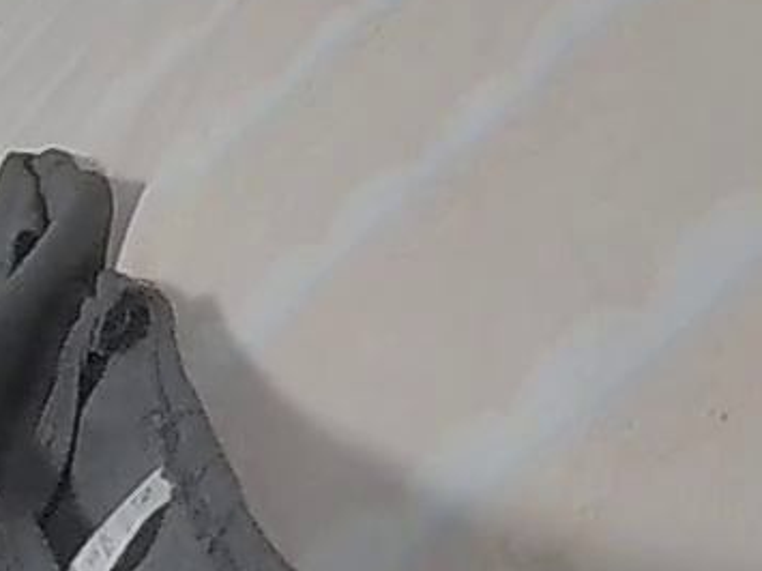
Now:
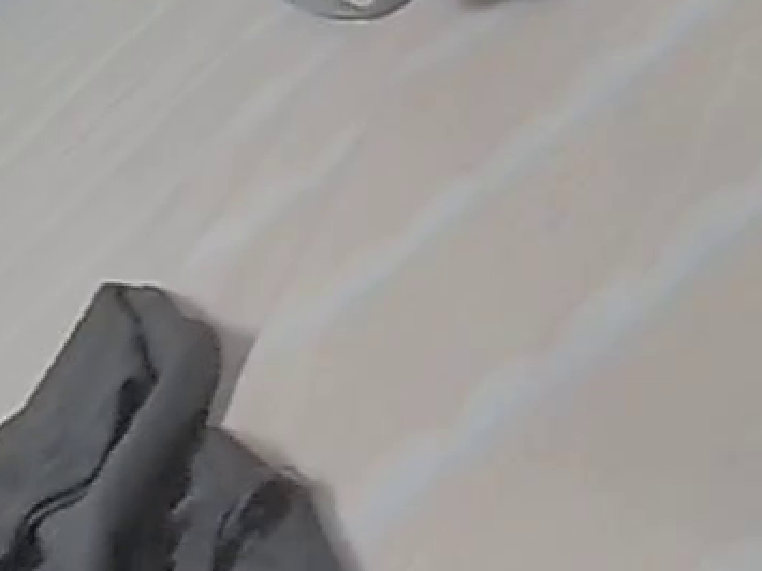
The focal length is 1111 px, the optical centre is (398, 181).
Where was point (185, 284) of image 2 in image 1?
[85, 143]
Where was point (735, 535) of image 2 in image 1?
[582, 310]
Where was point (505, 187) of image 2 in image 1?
[379, 13]
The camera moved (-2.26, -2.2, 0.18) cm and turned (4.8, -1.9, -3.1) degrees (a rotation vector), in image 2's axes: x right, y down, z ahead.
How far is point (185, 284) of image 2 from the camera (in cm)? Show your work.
In image 1: (85, 143)
Lens distortion: small
Corrected for the turn = (85, 143) rotated by (-4.8, 1.9, 3.1) degrees = (124, 220)
Parallax in y = 220 - 284 = -64 px
Pixels from centre = 220 - 181 = 39 px
Depth = (focal length * move down - pixels from centre * move ahead) / parallax = (1111 * (-2.2) - 39 * 0.18) / (-64) = (-2444.2 - 7.02) / (-64) = -2451.22 / (-64) = 38.3 cm
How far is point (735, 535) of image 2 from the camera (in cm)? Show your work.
In image 1: (582, 310)
Lens distortion: too large to triangulate
Depth by eye: about 18.6 cm
